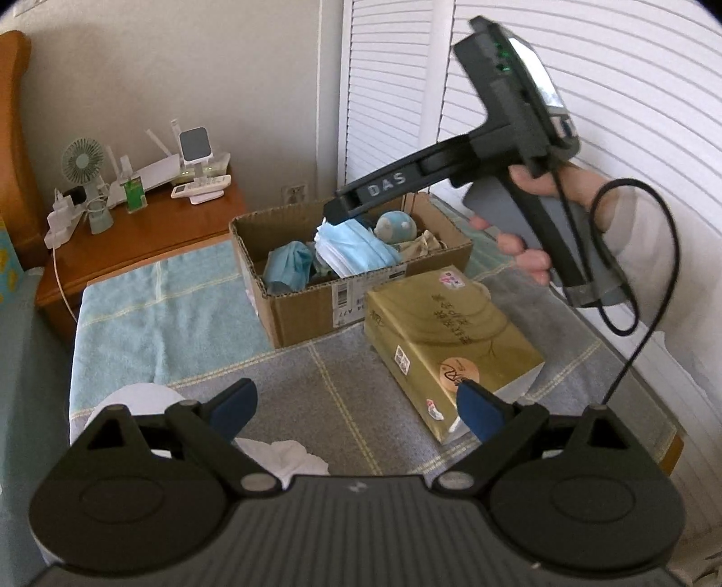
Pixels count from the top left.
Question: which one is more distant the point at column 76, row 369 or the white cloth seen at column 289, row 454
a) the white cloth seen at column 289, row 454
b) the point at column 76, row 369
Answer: b) the point at column 76, row 369

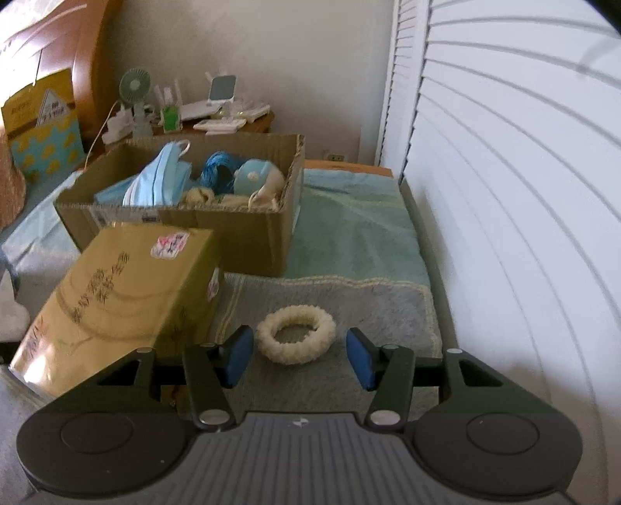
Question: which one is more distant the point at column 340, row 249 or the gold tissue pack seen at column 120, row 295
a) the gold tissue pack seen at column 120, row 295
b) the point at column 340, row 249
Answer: b) the point at column 340, row 249

